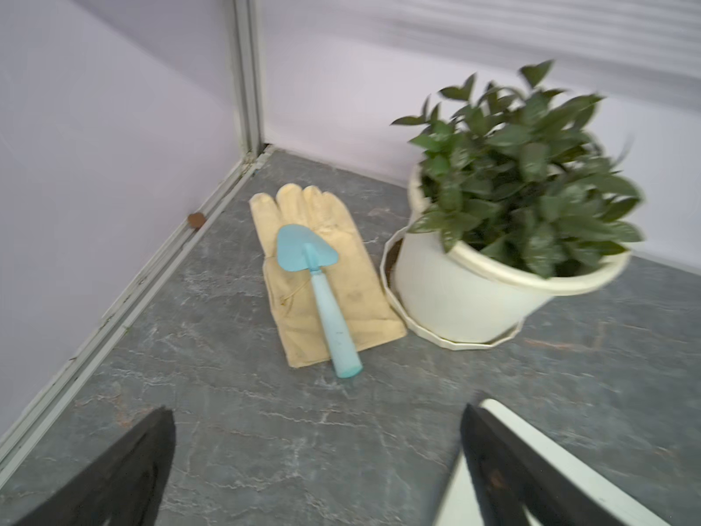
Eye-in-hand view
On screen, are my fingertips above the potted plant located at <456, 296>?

No.

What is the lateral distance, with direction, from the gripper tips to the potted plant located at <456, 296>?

To line the gripper up with the potted plant located at <456, 296>, it needs to move 12.3 centimetres right.

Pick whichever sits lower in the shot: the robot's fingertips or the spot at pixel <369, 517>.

The spot at pixel <369, 517> is lower in the shot.

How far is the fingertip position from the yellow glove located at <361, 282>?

The Euclidean distance from the gripper fingertips to the yellow glove located at <361, 282> is 26.5 centimetres.

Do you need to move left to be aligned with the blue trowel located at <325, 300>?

no

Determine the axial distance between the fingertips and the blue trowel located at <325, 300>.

Looking down the gripper's axis, the fingertips are behind the blue trowel located at <325, 300> by 19.7 centimetres.

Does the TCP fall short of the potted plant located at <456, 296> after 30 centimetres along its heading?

no

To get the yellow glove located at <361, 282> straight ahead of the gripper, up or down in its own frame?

For pointing at the yellow glove located at <361, 282>, the required vertical shift in gripper coordinates is down.

